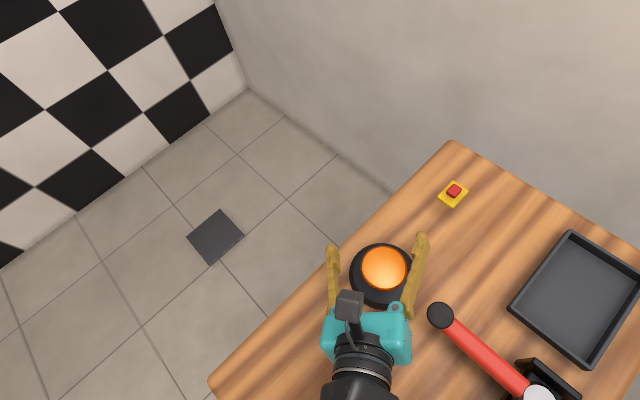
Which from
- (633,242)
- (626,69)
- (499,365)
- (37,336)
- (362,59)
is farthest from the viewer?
(37,336)

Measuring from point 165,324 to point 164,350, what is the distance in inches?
3.88

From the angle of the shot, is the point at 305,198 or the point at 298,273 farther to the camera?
the point at 305,198

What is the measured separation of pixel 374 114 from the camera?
1.159 m

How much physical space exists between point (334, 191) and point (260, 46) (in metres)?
0.731

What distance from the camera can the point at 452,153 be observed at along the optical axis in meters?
0.634

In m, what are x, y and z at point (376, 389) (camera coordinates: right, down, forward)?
(0.055, 0.184, 0.318)

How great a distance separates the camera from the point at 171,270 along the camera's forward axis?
4.737 feet

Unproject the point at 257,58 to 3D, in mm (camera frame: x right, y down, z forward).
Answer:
(-301, -681, 1576)

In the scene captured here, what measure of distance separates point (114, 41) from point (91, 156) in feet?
1.787

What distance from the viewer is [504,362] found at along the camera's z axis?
41.3cm

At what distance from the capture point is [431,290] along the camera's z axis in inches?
20.40

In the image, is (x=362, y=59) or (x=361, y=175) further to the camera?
(x=361, y=175)

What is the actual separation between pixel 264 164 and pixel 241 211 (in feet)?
0.904

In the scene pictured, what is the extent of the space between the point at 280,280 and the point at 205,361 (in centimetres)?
40.6

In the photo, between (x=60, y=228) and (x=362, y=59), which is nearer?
(x=362, y=59)

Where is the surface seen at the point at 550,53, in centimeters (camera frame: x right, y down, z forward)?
(42.2, -26.8, 60.0)

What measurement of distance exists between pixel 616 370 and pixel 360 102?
3.175 ft

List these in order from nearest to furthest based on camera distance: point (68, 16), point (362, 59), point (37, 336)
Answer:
point (362, 59) < point (68, 16) < point (37, 336)

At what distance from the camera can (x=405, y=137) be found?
111.4 cm

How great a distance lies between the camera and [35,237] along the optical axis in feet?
5.208

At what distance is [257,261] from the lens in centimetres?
141.3

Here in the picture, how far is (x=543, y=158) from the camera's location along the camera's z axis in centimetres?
76.3
